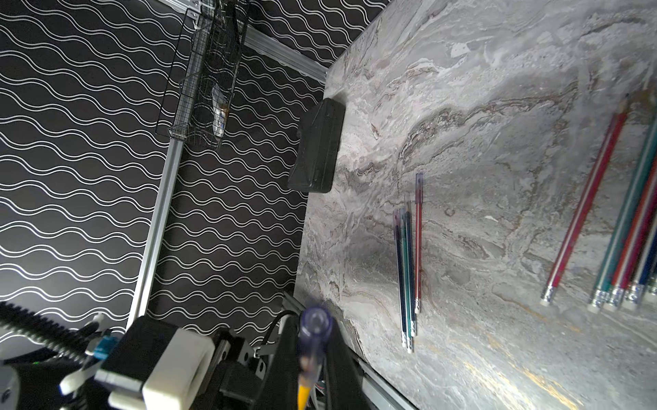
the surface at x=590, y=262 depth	8 inches.
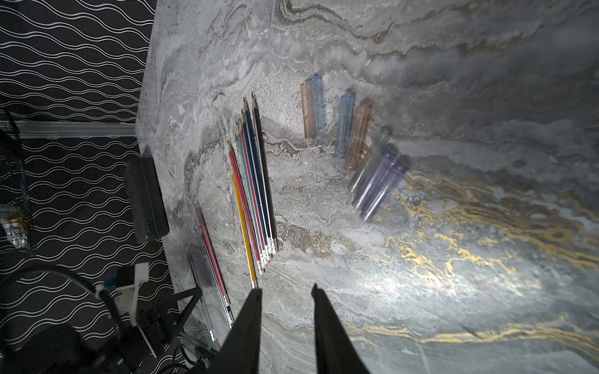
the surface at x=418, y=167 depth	6 inches.
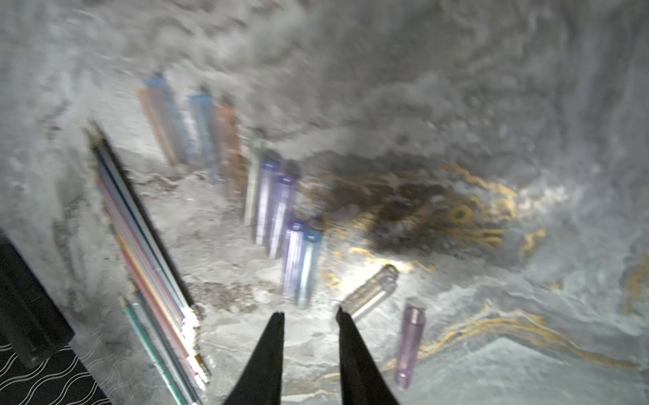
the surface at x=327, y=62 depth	4 inches.
